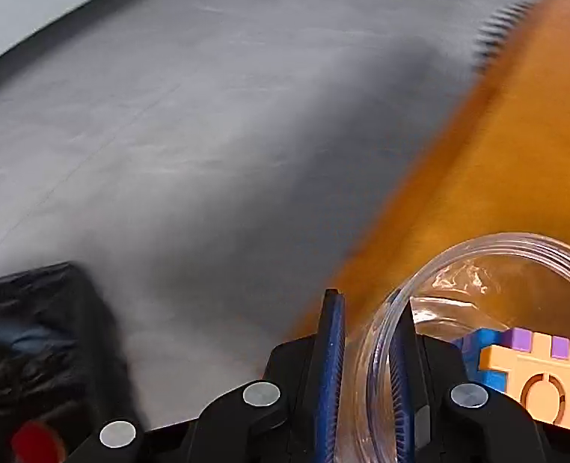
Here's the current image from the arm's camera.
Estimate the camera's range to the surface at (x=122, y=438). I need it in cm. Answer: 7.0 centimetres
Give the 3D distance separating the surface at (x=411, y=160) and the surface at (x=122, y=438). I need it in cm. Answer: 82.5 centimetres
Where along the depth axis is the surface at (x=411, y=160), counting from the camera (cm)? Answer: 83.4 centimetres
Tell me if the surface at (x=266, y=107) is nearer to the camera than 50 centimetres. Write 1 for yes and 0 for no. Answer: 0
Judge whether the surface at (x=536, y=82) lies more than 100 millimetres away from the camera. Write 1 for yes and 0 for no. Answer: 1
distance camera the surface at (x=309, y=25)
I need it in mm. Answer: 1025 millimetres
